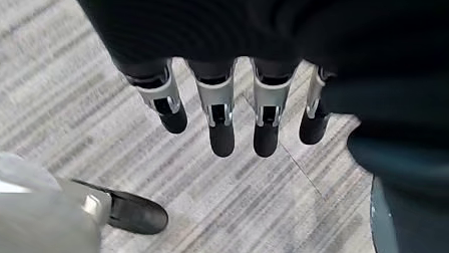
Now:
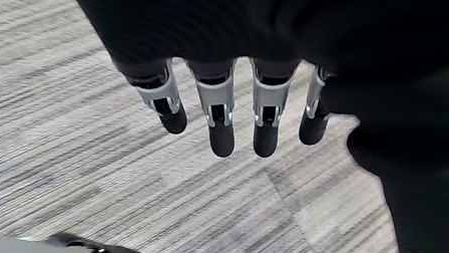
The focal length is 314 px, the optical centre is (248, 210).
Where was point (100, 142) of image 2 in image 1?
[81, 92]
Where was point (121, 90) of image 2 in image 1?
[89, 39]
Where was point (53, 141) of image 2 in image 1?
[38, 98]
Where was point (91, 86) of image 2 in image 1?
[59, 39]
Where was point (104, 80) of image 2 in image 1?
[70, 31]
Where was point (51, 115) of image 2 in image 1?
[29, 75]
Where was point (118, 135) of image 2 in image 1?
[97, 85]
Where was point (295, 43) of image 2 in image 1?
on the gripper
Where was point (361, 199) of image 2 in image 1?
hidden
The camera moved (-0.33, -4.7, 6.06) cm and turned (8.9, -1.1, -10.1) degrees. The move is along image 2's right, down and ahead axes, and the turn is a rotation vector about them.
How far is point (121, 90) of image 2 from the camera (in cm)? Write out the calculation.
Same point in image 1: (89, 39)
Lens distortion: small
Without the rotation = (89, 39) rotated by (-8.9, 1.1, 10.1) degrees = (133, 77)
Shift in y = 77 - 90 = -13 px
Pixels from centre = 77 - 210 = -133 px
Depth = (focal length * move down - pixels from centre * move ahead) / shift = (314 * (-4.7) - (-133) * 6.06) / (-13) = (-1475.8 - (-805.98)) / (-13) = -669.82 / (-13) = 51.5 cm
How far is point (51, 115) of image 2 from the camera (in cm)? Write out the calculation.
Same point in image 1: (29, 75)
Lens distortion: small
Without the rotation = (29, 75) rotated by (-8.9, 1.1, 10.1) degrees = (71, 98)
Shift in x = 71 - 51 = 20 px
Pixels from centre = 71 - 248 = -177 px
Depth = (focal length * move right - pixels from centre * move ahead) / shift = (314 * (-0.33) - (-177) * 6.06) / 20 = (-103.62 - (-1072.62)) / 20 = 969 / 20 = 48.5 cm
